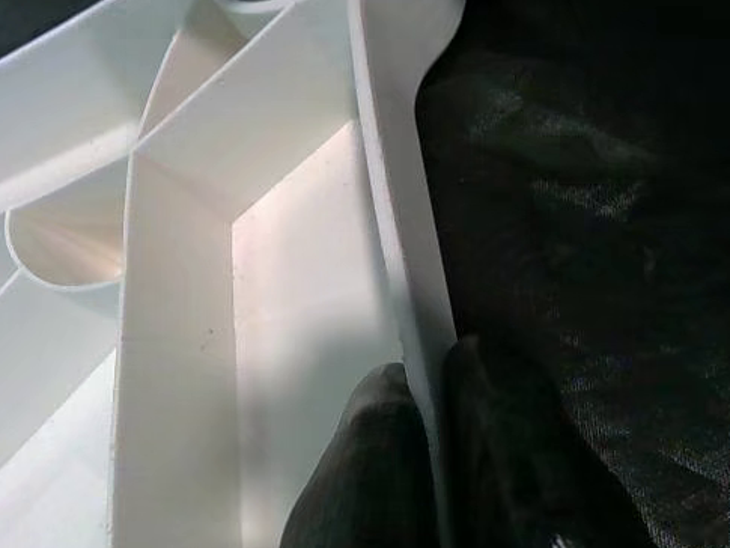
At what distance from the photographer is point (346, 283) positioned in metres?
0.135

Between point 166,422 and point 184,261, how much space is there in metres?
0.042

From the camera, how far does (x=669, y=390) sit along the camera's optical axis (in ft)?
0.313

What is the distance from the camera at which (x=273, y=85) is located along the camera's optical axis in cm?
14.2

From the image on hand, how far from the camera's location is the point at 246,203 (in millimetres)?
164

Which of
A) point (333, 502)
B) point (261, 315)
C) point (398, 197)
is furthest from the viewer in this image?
point (261, 315)

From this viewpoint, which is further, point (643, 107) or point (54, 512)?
point (54, 512)

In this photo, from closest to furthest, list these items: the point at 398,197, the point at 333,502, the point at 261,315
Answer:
the point at 333,502 → the point at 398,197 → the point at 261,315

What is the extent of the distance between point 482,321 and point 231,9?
100mm

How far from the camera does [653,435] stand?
0.094 meters

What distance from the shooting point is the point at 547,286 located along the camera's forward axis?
0.369 feet

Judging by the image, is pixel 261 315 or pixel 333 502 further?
pixel 261 315

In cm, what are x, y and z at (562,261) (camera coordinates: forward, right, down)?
(11.3, 3.7, -0.2)

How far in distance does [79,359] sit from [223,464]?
0.236 feet

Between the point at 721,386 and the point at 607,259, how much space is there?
2.8 cm

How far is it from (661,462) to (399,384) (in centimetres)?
4.4

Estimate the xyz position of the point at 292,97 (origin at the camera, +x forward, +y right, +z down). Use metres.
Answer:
(0.145, -0.017, -0.041)

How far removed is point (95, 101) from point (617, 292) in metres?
0.171

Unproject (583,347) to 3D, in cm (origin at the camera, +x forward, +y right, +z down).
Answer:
(10.5, 3.8, 1.3)

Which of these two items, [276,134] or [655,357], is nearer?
[655,357]

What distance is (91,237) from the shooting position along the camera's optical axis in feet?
0.556

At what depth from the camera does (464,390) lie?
0.079 m

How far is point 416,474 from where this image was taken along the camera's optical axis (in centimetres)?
7.0
